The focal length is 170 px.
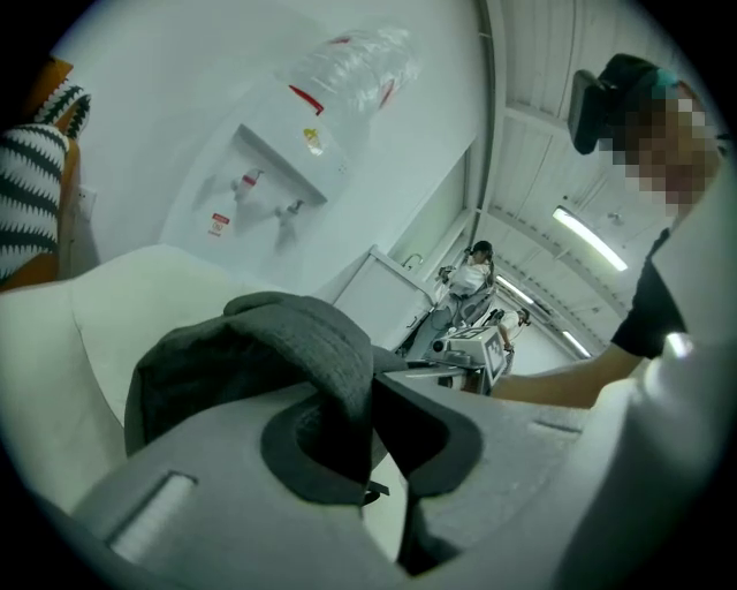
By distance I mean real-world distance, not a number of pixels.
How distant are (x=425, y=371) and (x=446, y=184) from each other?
7.354 ft

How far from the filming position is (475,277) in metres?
1.464

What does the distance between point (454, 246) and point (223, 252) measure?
4098 mm

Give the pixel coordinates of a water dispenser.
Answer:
(271, 186)

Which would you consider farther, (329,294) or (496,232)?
(496,232)

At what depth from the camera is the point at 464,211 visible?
273.1 centimetres

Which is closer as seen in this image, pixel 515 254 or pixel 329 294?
pixel 329 294

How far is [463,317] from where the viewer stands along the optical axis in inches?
58.50

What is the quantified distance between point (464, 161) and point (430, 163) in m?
1.287

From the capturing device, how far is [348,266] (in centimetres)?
112.7

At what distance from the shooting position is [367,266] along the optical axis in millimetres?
1183

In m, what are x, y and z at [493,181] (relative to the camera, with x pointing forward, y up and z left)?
(1.881, 1.530, -1.748)

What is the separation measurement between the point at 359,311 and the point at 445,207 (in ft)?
6.354

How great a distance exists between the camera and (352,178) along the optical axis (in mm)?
739

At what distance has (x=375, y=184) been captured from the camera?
86.4cm

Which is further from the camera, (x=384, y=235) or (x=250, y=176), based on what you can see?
(x=384, y=235)

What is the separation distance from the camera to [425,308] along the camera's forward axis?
52.00 inches

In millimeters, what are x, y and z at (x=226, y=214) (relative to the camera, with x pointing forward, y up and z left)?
(264, 146, 272)
